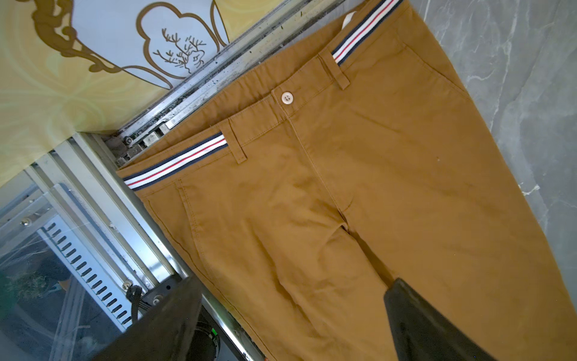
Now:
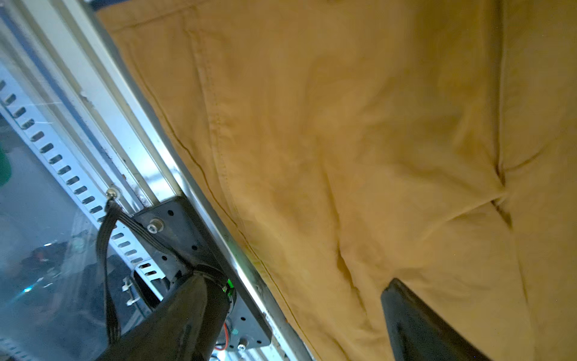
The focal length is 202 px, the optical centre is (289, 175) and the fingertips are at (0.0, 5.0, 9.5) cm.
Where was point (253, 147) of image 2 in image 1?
[215, 232]
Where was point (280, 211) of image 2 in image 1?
[236, 264]
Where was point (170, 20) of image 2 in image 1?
[169, 187]
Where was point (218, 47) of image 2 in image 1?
[192, 191]
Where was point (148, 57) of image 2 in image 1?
[159, 204]
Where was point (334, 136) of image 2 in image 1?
[256, 216]
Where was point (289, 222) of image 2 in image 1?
[243, 269]
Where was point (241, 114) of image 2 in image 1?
[207, 217]
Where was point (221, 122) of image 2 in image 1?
[197, 224]
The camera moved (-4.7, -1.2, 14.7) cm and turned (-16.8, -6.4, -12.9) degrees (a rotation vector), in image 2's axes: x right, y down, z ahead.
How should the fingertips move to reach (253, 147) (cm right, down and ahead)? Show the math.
Match in image 1: (215, 232)
Lens distortion: small, but non-square pixels can throw off triangulation
Estimated depth ≈ 14.5 cm
Right of the camera = (x - centre x) · depth / focal length = (253 - 289) · 14.5 / 202 = -2.6 cm
Down from the camera = (y - centre y) · depth / focal length = (147 - 175) · 14.5 / 202 = -2.0 cm
Offset = (right, down, depth) - fingertips = (-2.6, -2.0, 14.5) - (0.0, 5.0, 9.5) = (-2.6, -7.0, 5.0) cm
Is that point where the fingertips would close? no
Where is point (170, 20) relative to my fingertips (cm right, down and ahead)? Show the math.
Match in image 1: (169, 187)
Lens distortion: small, but non-square pixels can throw off triangulation
Estimated depth ≈ 11.2 cm
Right of the camera ≈ -6.7 cm
Down from the camera ≈ -8.1 cm
Offset = (right, down, depth) - fingertips = (-6.7, -8.1, 11.2) - (0.0, 5.0, 9.5) = (-6.7, -13.1, 1.7) cm
Is that point where the fingertips would close? no
